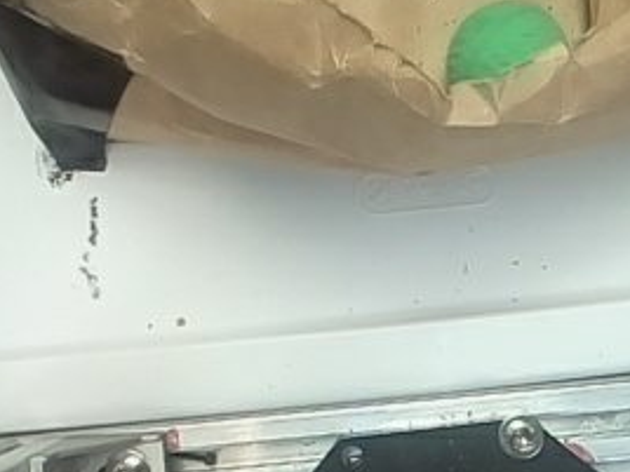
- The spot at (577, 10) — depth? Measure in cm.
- Roughly 28.7 cm.
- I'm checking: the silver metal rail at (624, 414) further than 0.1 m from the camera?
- Yes.
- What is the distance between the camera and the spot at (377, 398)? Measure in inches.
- Roughly 10.6 in.
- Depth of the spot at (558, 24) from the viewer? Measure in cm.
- Roughly 28.6 cm.
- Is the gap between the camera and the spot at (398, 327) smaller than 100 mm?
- No.
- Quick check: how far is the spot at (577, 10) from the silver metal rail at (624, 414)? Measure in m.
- Roughly 0.147 m.
